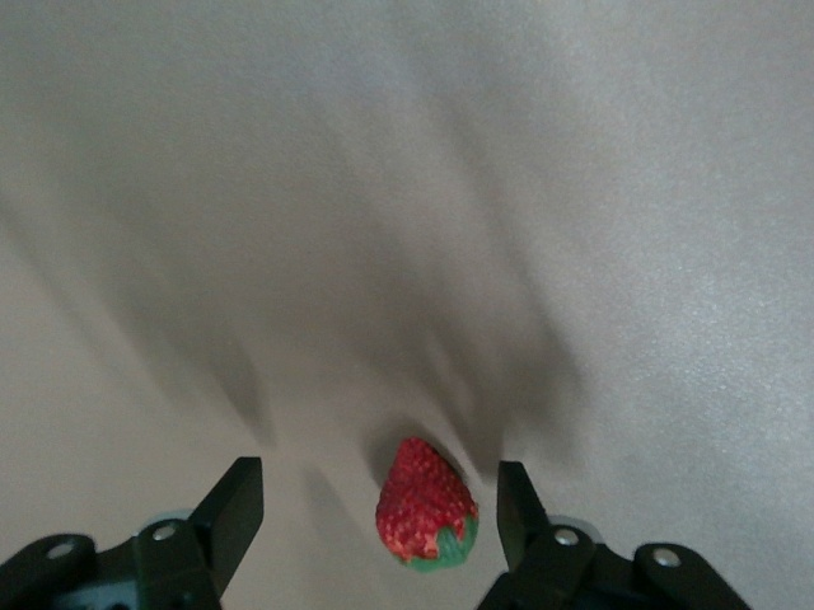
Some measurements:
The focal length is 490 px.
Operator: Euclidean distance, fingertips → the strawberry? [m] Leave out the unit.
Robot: 0.027
